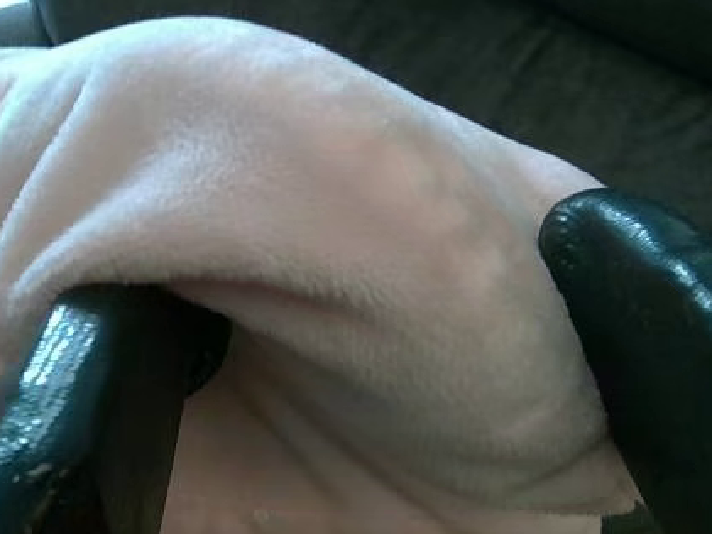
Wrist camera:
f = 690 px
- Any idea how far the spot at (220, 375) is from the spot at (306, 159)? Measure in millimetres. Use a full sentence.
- The distance from the spot at (220, 375) to the spot at (306, 159) is 42 mm.
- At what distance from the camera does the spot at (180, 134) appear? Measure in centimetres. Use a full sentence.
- Along the camera's viewing axis, the spot at (180, 134) is 7.6 cm out.
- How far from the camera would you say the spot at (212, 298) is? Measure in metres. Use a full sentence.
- The spot at (212, 298) has a depth from the camera of 0.073 m.
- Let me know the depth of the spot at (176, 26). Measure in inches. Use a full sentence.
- The spot at (176, 26) sits 3.5 in from the camera.
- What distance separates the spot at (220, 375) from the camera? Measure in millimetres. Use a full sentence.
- The spot at (220, 375) sits 100 mm from the camera.
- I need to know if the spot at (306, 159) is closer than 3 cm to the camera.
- No.
